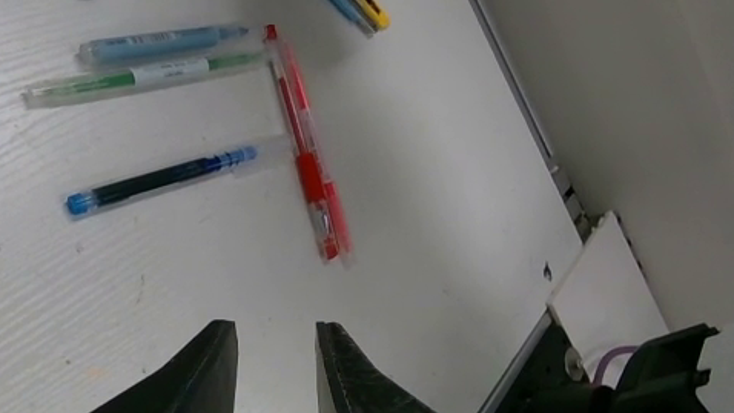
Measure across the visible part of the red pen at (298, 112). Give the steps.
Actual size ≈ 15.3 cm
Opposite edges: (275, 26), (338, 257)
Size in the image = √((338 - 275)² + (257 - 26)²) = 239 px
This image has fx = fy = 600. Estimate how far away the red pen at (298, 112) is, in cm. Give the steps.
Distance = focal length · actual size / size in the image = 600 · 15.3 / 239 = 38.4 cm
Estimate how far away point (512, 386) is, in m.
0.46
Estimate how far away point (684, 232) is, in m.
0.60
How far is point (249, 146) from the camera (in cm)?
34.3
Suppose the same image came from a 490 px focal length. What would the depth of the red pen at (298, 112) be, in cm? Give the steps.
Distance = focal length · actual size / size in the image = 490 · 15.3 / 239 = 31.4 cm
